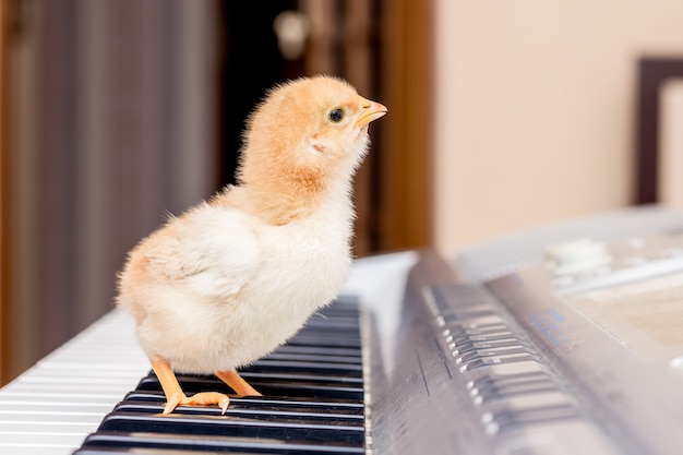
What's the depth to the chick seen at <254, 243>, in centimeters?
42.2 cm.
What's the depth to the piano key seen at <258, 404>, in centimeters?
43.7 cm.
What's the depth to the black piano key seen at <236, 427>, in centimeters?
40.3 cm.
